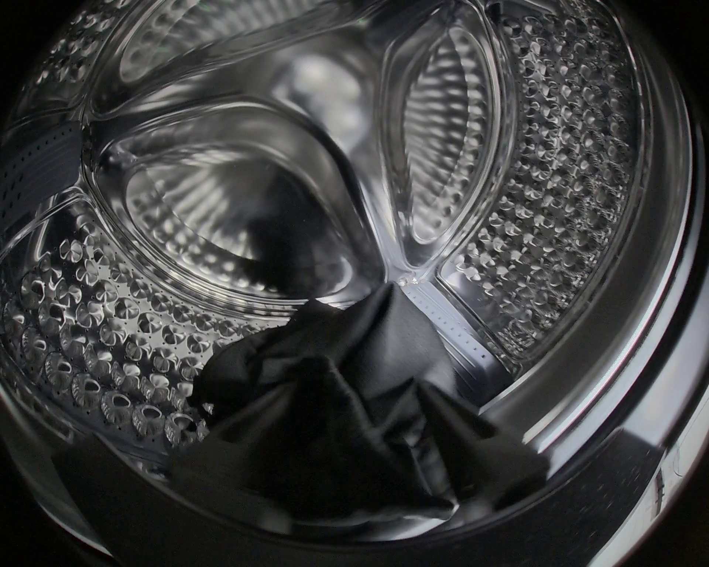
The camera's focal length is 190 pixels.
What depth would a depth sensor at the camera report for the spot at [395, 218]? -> 20.3 centimeters from the camera.
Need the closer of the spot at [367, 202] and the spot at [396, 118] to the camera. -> The spot at [396, 118] is closest.
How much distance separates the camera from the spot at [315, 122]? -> 12.6 centimeters from the camera.
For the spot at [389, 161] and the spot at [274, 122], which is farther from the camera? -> That would be the spot at [389, 161].
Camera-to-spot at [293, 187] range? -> Its depth is about 16.4 centimeters.
